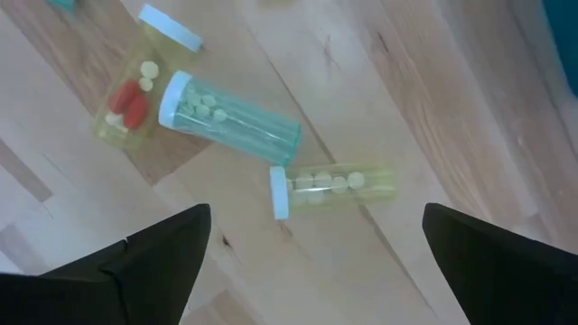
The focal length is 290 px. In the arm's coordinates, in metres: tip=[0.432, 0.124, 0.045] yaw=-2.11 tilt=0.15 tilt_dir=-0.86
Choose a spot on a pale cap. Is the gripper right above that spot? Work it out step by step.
Pale cap: pixel (280, 193)
Where the gripper would land: (304, 176)
Gap right in the picture: about -0.014 m
Gap up in the picture: about -0.002 m
Picture right, in the arm's axes = (cos(yaw), sin(yaw)) = (cos(-2.11), sin(-2.11)) = (-0.513, -0.858)
Picture up, in the arm's axes = (-sin(yaw), cos(yaw)) = (0.858, -0.513)
Move = gap right * picture right + gap up * picture up = -0.014 * (-0.513, -0.858) + (-0.002) * (0.858, -0.513) = (0.005, 0.013) m
Target = tip + move = (0.432, 0.124) + (0.005, 0.013) = (0.437, 0.137) m
Length of the move = sqrt(0.005^2 + 0.013^2) = 0.014 m
Lined up (within 0.02 m)? 0.014 < 0.02, so yes
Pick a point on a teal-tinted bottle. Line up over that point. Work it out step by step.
Teal-tinted bottle: pixel (228, 118)
Where the gripper would land: (304, 176)
Gap right in the picture: about -0.038 m
Gap up in the picture: about 0.032 m
Picture right, in the arm's axes = (cos(yaw), sin(yaw)) = (cos(-2.11), sin(-2.11)) = (-0.513, -0.858)
Picture up, in the arm's axes = (-sin(yaw), cos(yaw)) = (0.858, -0.513)
Move = gap right * picture right + gap up * picture up = -0.038 * (-0.513, -0.858) + 0.032 * (0.858, -0.513) = (0.047, 0.016) m
Target = tip + move = (0.432, 0.124) + (0.047, 0.016) = (0.479, 0.140) m
Length of the move = sqrt(0.047^2 + 0.016^2) = 0.050 m
Already lined up (within 0.02 m)? 0.050 >= 0.02, so no
